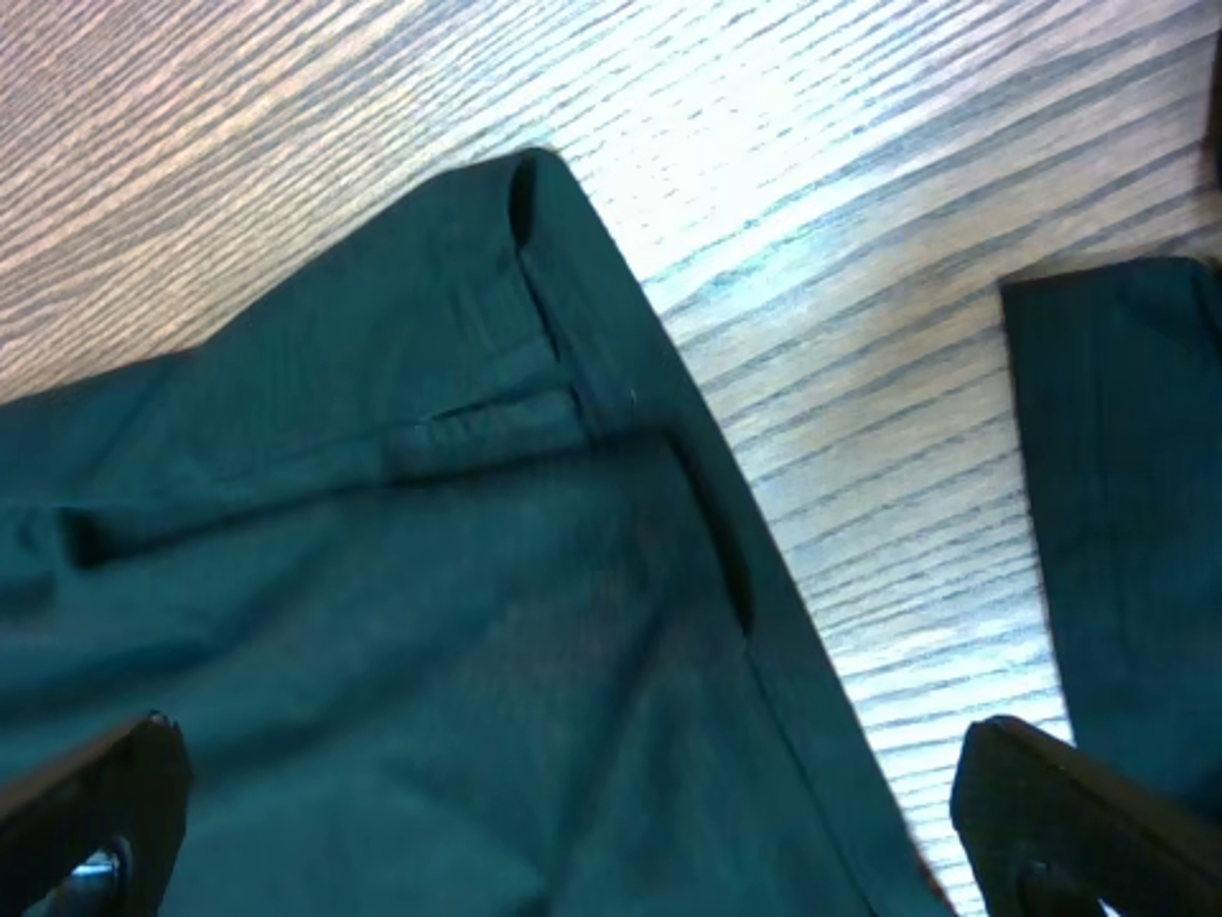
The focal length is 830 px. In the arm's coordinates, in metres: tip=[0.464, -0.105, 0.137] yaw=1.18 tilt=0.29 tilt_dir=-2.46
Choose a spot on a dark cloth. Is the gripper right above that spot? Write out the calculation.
Dark cloth: pixel (1202, 383)
Spot straight below the gripper: (705, 441)
Error right in the picture: about 0.112 m
Error up in the picture: about 0.024 m
Picture right, in the arm's axes = (cos(yaw), sin(yaw)) = (cos(1.18), sin(1.18)) = (0.381, 0.925)
Picture up, in the arm's axes = (-sin(yaw), cos(yaw)) = (-0.925, 0.381)
Move = error right * picture right + error up * picture up = 0.112 * (0.381, 0.925) + 0.024 * (-0.925, 0.381) = (0.020, 0.113) m
Goal = tip + move = (0.464, -0.105) + (0.020, 0.113) = (0.484, 0.008) m
Length of the move = sqrt(0.020^2 + 0.113^2) = 0.115 m
Lined up (within 0.02 m)? 0.115 >= 0.02, so no
